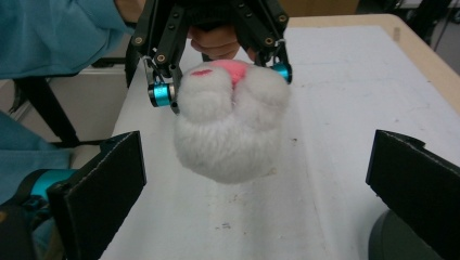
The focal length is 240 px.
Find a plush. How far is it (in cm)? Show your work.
Pixel: (233, 95)
Opposite edges: (216, 181), (241, 61)
Apparent span = sqrt((241 - 216)^2 + (181 - 61)^2) = 123 px
True span: about 5.1 cm
Distance from the camera = focal length * true span / apparent span = 240 * 5.1 / 123 = 10.0 cm
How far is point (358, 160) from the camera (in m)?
0.298
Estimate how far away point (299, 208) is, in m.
0.262
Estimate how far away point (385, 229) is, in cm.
24.3
